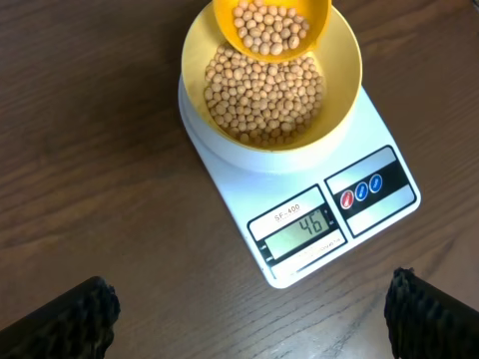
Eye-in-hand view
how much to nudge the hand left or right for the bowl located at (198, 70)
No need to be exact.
left by 4 cm
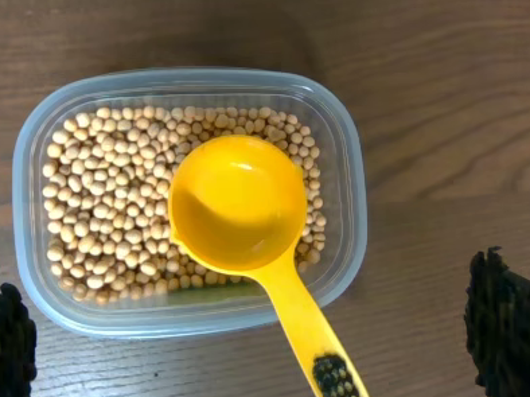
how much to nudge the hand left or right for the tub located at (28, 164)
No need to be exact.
left by 9 cm
